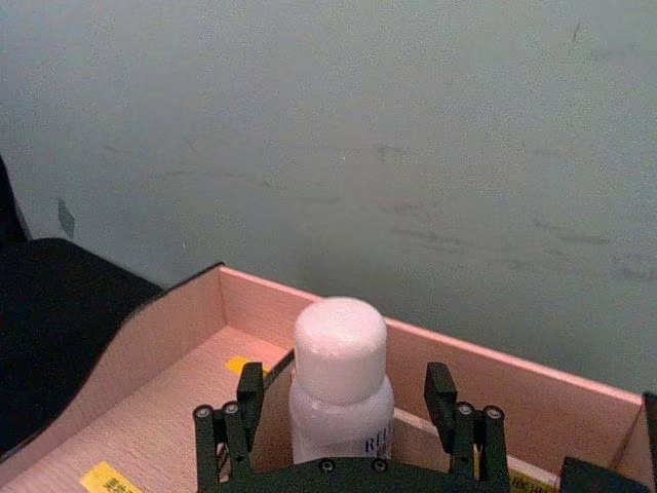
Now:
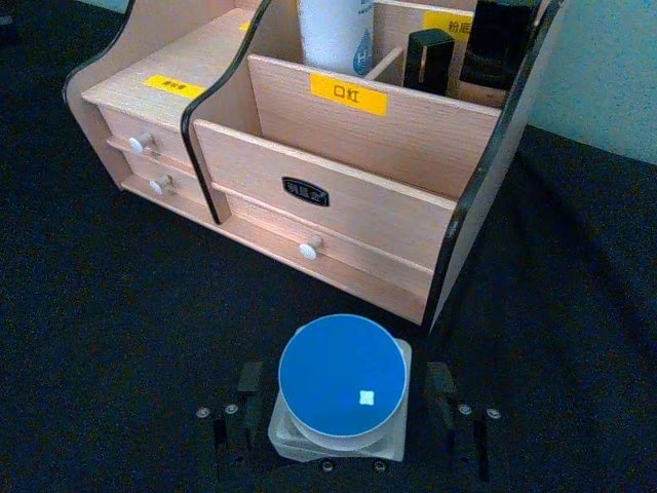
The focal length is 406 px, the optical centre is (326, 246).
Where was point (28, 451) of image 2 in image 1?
out of view
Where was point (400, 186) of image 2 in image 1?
out of view
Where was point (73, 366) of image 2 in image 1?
out of view
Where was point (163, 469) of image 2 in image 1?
out of view
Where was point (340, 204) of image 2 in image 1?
out of view
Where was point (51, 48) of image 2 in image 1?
[34, 312]
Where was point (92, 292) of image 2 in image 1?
out of view
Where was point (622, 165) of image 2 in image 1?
out of view
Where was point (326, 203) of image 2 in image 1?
out of view
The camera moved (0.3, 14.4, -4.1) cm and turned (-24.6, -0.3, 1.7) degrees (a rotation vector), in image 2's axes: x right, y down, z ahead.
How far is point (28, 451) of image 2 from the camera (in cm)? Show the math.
In image 1: out of view, so can't triangulate
Depth by eye ≈ 21.0 cm
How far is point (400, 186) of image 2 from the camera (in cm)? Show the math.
In image 1: out of view, so can't triangulate
Depth by eye ≈ 18.9 cm
